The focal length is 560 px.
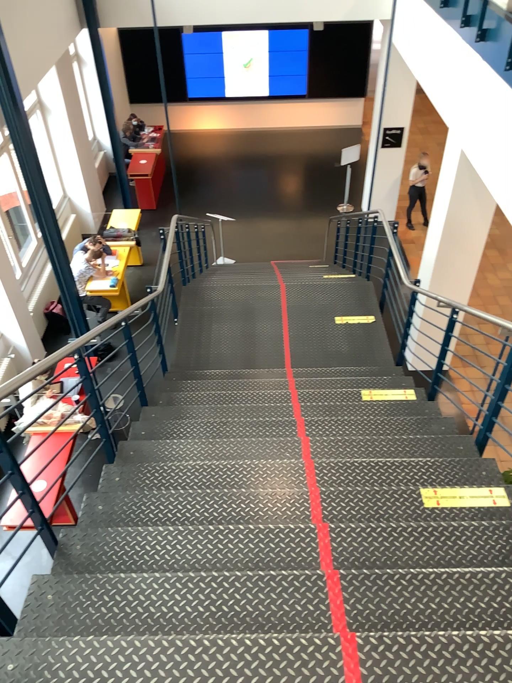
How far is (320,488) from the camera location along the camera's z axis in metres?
2.93

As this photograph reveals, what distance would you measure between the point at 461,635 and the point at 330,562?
0.58m

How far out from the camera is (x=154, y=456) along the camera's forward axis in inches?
131

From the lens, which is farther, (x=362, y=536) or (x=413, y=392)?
(x=413, y=392)

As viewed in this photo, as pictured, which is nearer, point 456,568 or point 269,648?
point 269,648

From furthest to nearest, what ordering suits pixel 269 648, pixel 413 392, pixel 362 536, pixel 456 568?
1. pixel 413 392
2. pixel 362 536
3. pixel 456 568
4. pixel 269 648

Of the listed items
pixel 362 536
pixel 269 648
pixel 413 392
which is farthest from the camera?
pixel 413 392

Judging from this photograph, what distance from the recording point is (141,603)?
2.04 meters

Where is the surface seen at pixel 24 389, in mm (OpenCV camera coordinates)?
(-886, 212, 2166)

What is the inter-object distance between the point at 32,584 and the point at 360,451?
1912 millimetres

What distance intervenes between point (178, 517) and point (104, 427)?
2.97 feet

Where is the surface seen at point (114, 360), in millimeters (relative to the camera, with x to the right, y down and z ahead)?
(-886, 164, 3568)

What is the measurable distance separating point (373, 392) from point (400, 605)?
2.46 m

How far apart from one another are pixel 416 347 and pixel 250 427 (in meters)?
1.68

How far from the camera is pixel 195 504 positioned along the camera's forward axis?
8.95ft

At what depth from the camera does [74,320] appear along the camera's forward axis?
2939 millimetres

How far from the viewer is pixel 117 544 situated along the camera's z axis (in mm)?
2400

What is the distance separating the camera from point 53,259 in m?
2.76

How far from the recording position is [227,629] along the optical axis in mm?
1873

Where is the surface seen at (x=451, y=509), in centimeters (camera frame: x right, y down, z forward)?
(92, 82, 265)

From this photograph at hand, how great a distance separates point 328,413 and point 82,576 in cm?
221

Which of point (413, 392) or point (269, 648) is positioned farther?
point (413, 392)

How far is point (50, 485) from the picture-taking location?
2.38 meters
